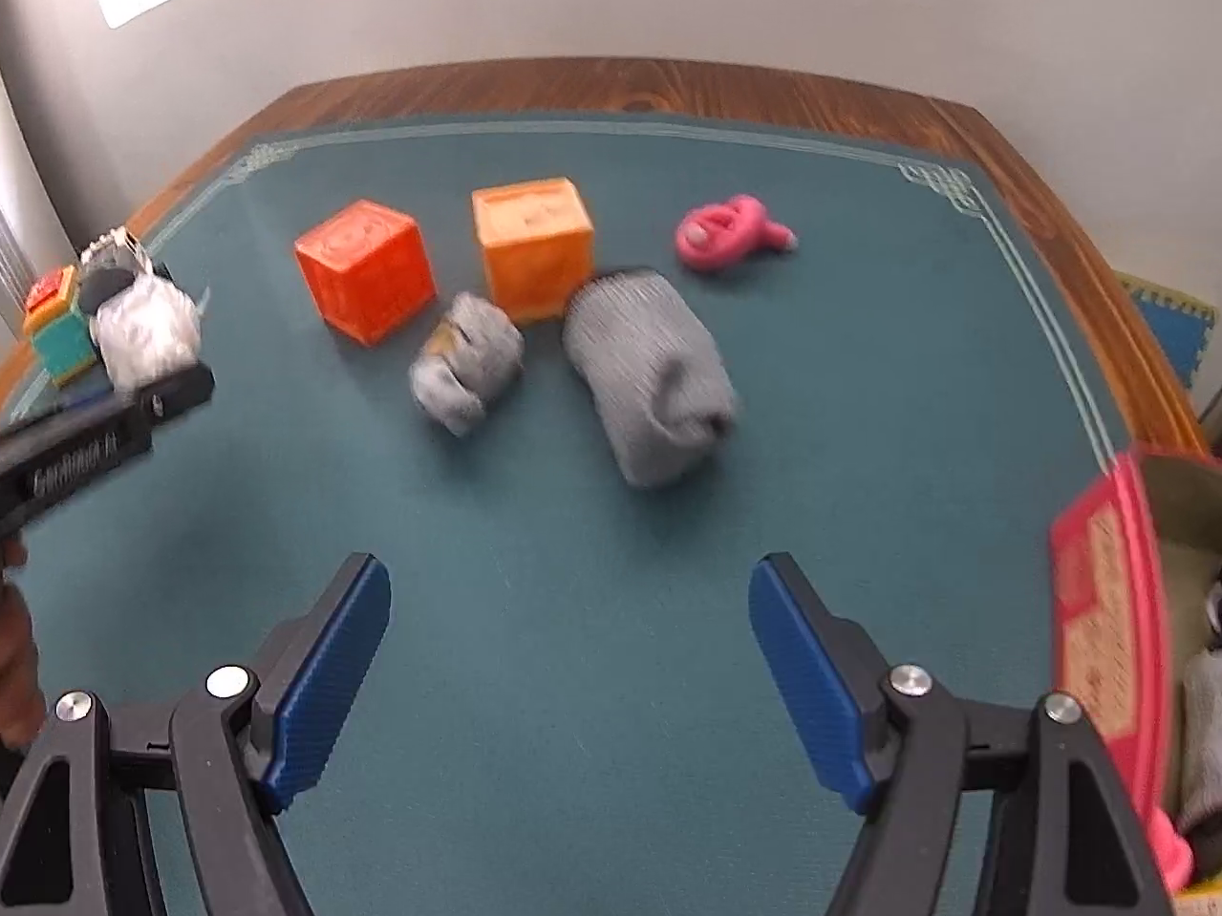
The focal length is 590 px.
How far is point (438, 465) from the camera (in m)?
0.256
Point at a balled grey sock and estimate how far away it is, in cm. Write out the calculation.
Position in the image: (646, 355)
Edges: (593, 397), (713, 342)
Size in the image = sqrt((713 - 593)^2 + (397 - 342)^2) = 132 px
True size: about 5.2 cm
Distance from the camera = focal length * true size / size in the image = 590 * 5.2 / 132 = 23.2 cm
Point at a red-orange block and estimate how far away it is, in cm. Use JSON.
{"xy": [365, 265], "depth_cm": 28.4}
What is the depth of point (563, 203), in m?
0.292
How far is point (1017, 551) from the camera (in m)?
0.198
